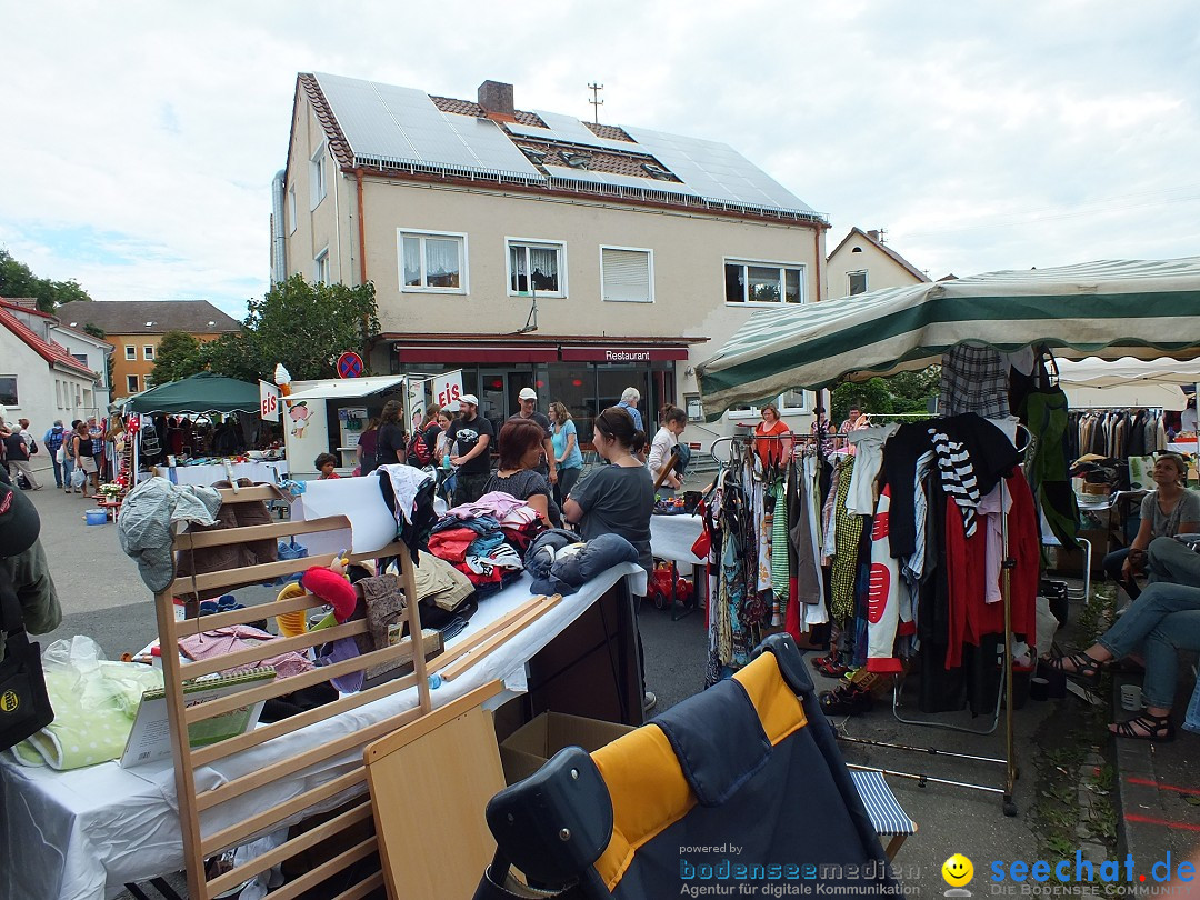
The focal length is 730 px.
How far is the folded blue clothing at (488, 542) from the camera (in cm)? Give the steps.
Edge pixels: (468, 555), (500, 531)
True size ≈ 19.1 cm
Apparent size = √((500 - 468)² + (555 - 531)²) = 40 px
Distance from the camera = focal length · true size / apparent size = 730 · 19.1 / 40 = 348.6 cm
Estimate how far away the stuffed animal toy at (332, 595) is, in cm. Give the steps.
Edge pixels: (309, 567), (354, 612)
True size ≈ 18.7 cm
Apparent size = √((354 - 309)² + (612 - 567)²) = 64 px
Distance from the camera = focal length · true size / apparent size = 730 · 18.7 / 64 = 213.3 cm
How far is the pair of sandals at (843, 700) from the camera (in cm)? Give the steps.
Edge pixels: (820, 705), (872, 694)
True size ≈ 30.4 cm
Apparent size = √((872 - 820)² + (705 - 694)²) = 53 px
Distance from the camera = focal length · true size / apparent size = 730 · 30.4 / 53 = 418.7 cm
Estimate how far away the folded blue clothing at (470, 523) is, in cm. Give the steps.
Edge pixels: (432, 527), (501, 529)
True size ≈ 34.0 cm
Apparent size = √((501 - 432)² + (529 - 527)²) = 69 px
Distance from the camera = focal length · true size / apparent size = 730 · 34.0 / 69 = 359.7 cm
